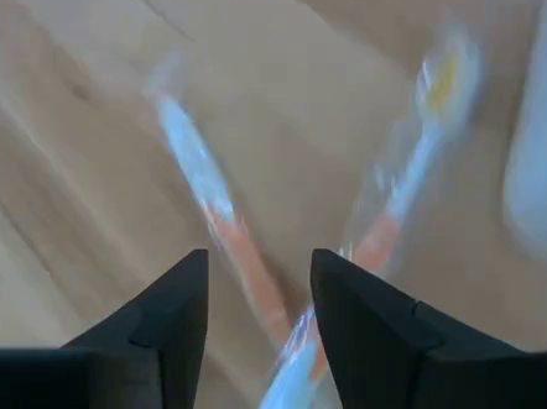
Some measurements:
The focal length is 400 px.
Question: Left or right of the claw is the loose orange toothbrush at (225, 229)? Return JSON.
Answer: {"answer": "left"}

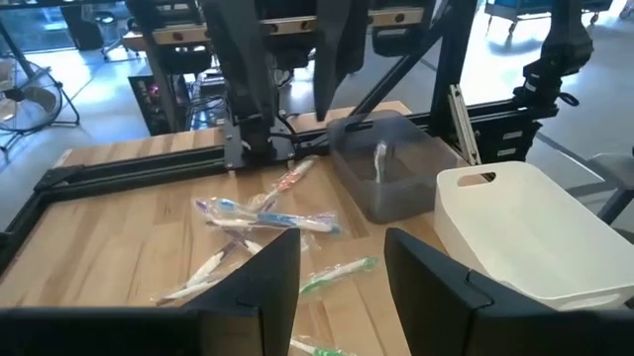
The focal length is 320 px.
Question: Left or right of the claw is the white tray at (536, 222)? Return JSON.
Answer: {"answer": "right"}

